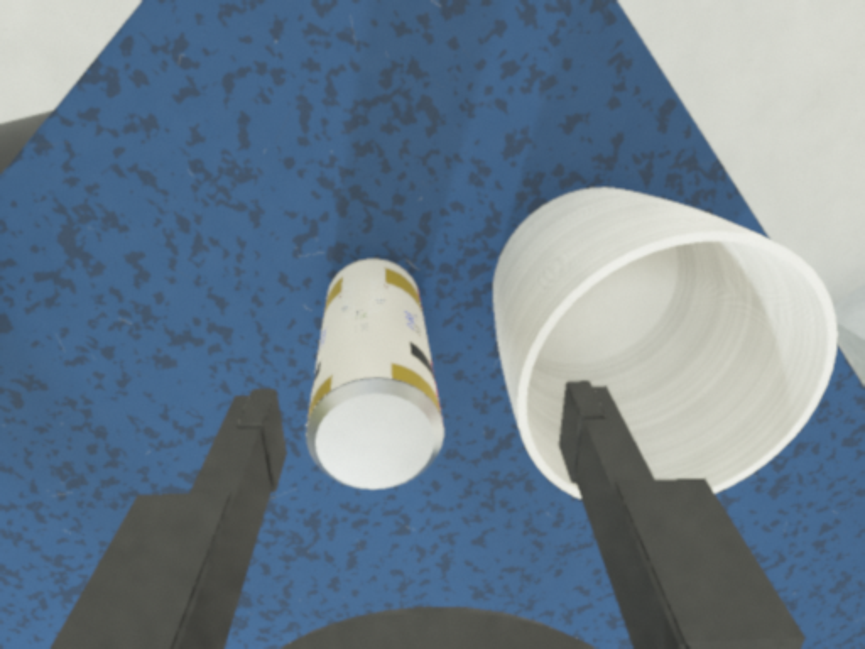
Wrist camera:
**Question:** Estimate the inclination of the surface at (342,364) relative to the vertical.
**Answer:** 0°

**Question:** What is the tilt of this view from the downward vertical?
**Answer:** 27°

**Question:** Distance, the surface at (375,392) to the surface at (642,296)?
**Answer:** 21.0cm

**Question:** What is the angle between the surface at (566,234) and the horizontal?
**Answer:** 85°

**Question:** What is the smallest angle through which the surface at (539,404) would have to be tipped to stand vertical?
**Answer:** 6°

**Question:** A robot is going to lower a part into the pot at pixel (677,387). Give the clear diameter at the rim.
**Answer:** 13.1cm

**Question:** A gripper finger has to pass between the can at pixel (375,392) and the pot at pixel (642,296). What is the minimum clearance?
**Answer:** 3.3cm

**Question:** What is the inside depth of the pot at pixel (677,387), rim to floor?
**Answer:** 11.2cm

